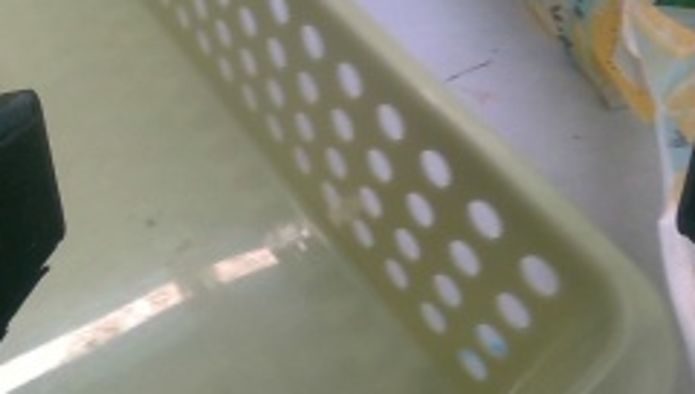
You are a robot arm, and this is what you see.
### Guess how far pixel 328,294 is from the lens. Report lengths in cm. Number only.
18.9

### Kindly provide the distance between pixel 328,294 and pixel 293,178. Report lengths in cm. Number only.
3.8

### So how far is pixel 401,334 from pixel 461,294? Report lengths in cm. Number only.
4.0

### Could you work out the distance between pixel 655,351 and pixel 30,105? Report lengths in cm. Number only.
9.7

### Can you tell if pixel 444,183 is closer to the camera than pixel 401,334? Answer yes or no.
Yes

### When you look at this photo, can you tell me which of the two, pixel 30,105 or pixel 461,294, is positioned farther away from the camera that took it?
pixel 461,294

